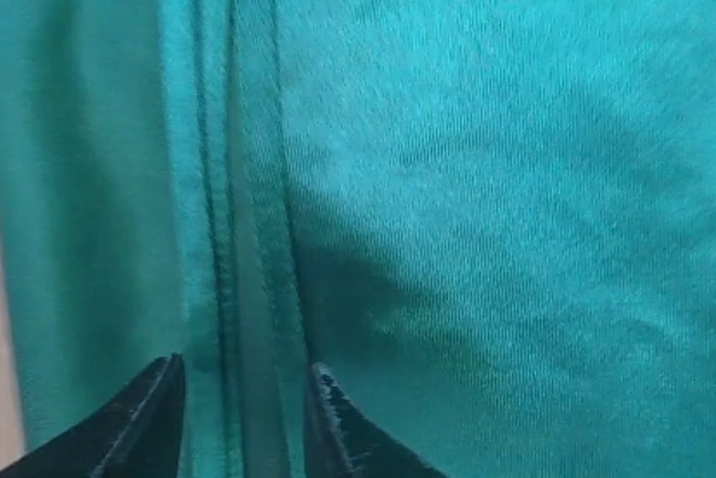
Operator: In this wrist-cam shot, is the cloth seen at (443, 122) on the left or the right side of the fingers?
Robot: Right.
